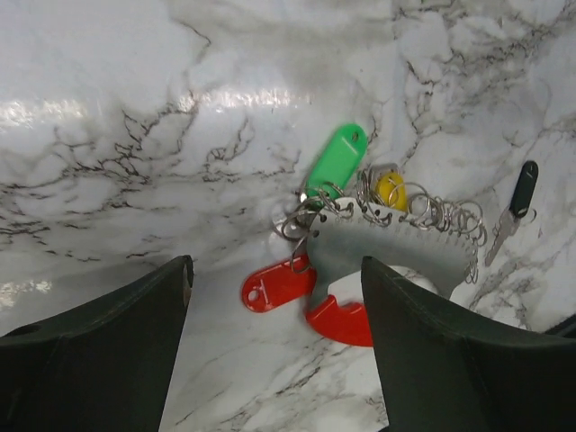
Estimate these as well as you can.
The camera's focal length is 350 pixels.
Would translating the gripper in the image's +x direction increase its horizontal distance from the green tag?
a: No
b: Yes
-> a
In the image, should the green tag move up or down to reach the red-tagged key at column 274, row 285?
a: down
b: up
-> a
